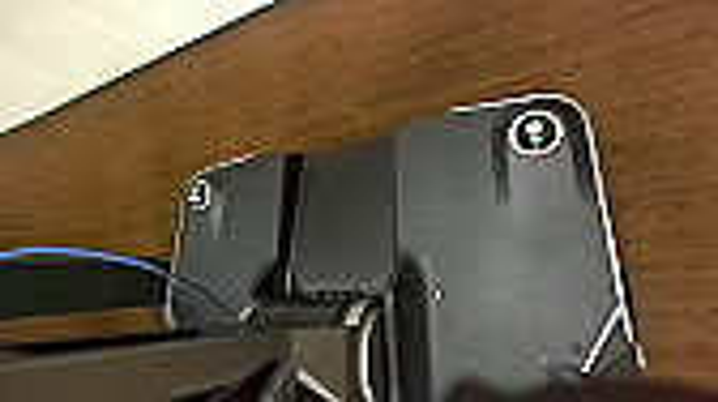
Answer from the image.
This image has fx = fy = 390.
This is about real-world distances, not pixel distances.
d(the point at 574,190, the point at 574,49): 279 mm
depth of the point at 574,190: 420 mm
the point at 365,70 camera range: 781 mm
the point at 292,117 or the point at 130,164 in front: The point at 292,117
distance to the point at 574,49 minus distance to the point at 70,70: -540 mm
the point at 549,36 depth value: 611 mm
